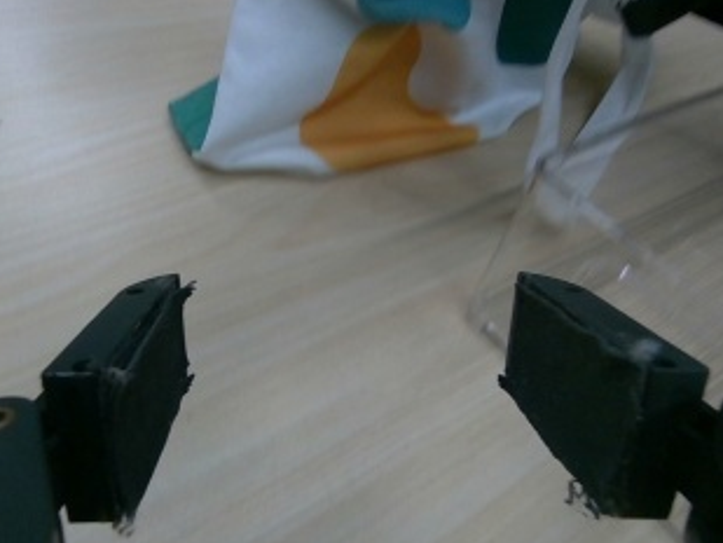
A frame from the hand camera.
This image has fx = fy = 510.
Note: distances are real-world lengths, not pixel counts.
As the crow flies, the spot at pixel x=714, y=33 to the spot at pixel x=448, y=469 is 544 mm.
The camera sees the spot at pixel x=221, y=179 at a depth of 258 mm.
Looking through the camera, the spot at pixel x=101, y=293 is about 199 mm away.
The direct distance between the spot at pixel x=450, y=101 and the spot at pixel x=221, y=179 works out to 141 mm.
